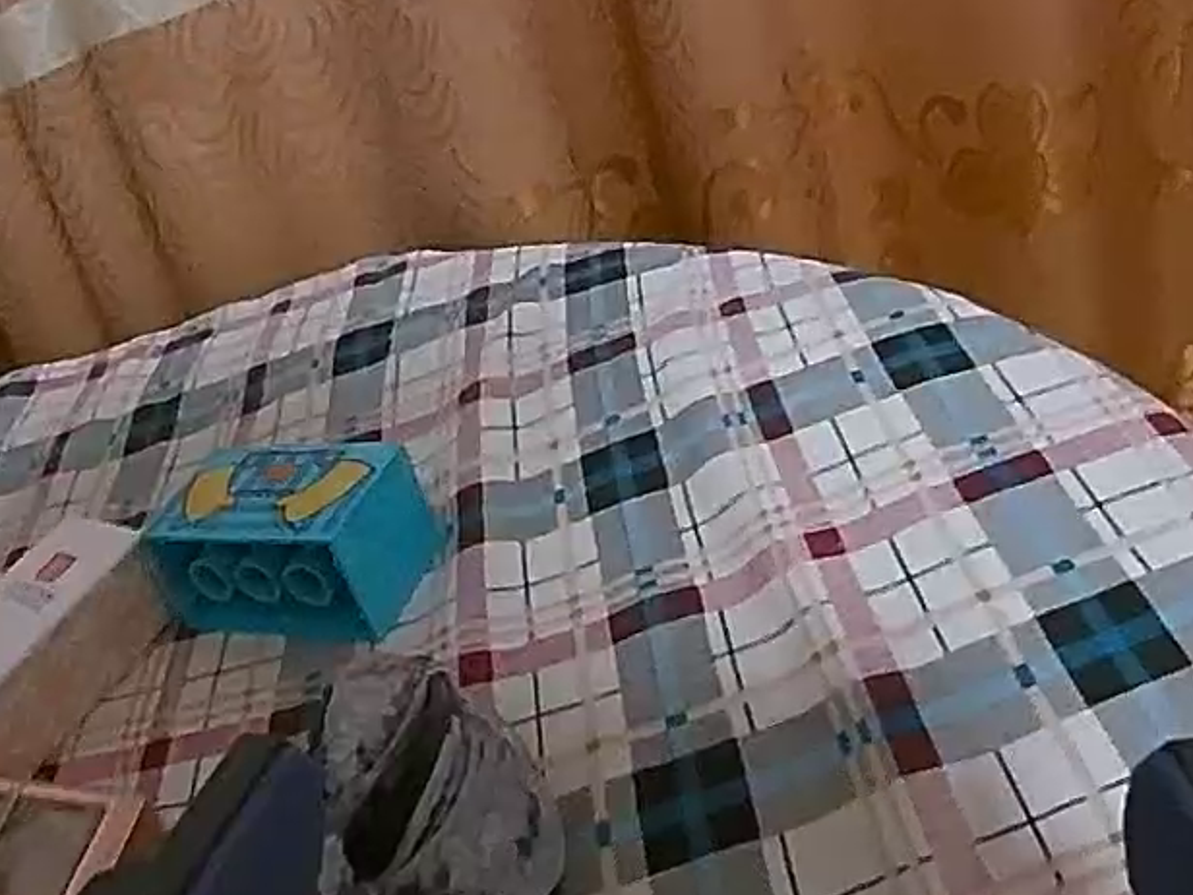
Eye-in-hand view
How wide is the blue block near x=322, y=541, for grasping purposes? 4.7 centimeters
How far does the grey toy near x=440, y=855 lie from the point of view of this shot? 17.6 centimeters
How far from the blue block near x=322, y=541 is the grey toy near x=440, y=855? 10.0 centimeters
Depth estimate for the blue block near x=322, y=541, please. 25.5 centimeters
